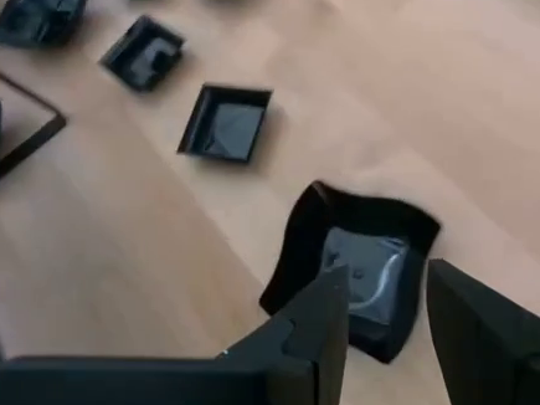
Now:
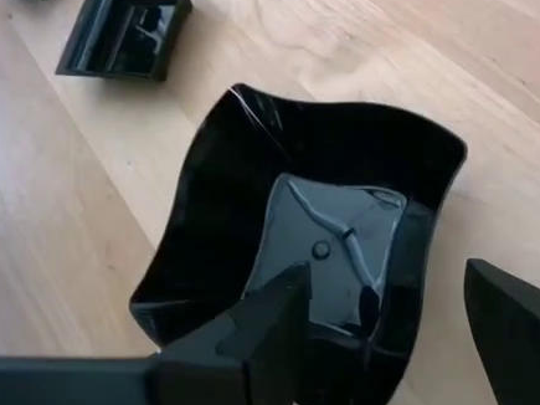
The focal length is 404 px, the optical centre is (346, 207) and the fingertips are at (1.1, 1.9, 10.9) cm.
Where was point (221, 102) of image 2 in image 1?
[306, 191]
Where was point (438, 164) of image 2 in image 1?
[427, 231]
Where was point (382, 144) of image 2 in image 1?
[397, 217]
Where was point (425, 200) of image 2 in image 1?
[418, 247]
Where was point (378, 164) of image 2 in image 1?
[391, 227]
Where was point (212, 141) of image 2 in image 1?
[303, 213]
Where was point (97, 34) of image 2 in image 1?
[198, 125]
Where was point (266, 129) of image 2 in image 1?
[329, 206]
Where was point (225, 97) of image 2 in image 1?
[308, 188]
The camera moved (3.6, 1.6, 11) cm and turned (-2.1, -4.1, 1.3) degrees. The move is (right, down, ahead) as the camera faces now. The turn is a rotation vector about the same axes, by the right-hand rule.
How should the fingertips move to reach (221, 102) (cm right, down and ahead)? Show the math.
In image 1: (306, 191)
Lens distortion: small
With the camera's turn undone = (306, 191) rotated by (2.1, 4.1, -1.3) degrees = (334, 177)
Shift in x = 334 − 221 = 113 px
Pixels from centre = 334 − 346 = -12 px
Depth = (focal length × move right − pixels from centre × move ahead) / shift = (404 × 3.6 − (-12) × 11) / 113 = (1454.4 − (-132)) / 113 = 1586.4 / 113 = 14.0 cm
Right of the camera = (x − centre x) × depth / focal length = (221 − 346) × 14.0 / 404 = -4.3 cm
Down from the camera = (y − centre y) × depth / focal length = (102 − 207) × 14.0 / 404 = -3.6 cm
From the fingertips = (right, down, depth) − fingertips = (-4.3, -3.6, 14.0) − (1.1, 1.9, 10.9) = (-5.4, -5.5, 3.1) cm
If I closed now, would that point be between the fingertips? no
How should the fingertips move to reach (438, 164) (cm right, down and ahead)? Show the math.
In image 1: (427, 231)
Lens distortion: small
With the camera's turn undone = (427, 231) rotated by (2.1, 4.1, -1.3) degrees = (458, 214)
Shift in y = 214 − 164 = 50 px
Pixels from centre = 214 − 207 = 7 px
Depth = (focal length × move down − pixels from centre × move ahead) / shift = (404 × 1.6 − 7 × 11) / 50 = (646.4 − 77) / 50 = 569.4 / 50 = 11.4 cm
Right of the camera = (x − centre x) × depth / focal length = (438 − 346) × 11.4 / 404 = 2.6 cm
Down from the camera = (y − centre y) × depth / focal length = (164 − 207) × 11.4 / 404 = -1.2 cm
From the fingertips = (right, down, depth) − fingertips = (2.6, -1.2, 11.4) − (1.1, 1.9, 10.9) = (1.5, -3.1, 0.5) cm
If I closed now, would that point be between the fingertips? no
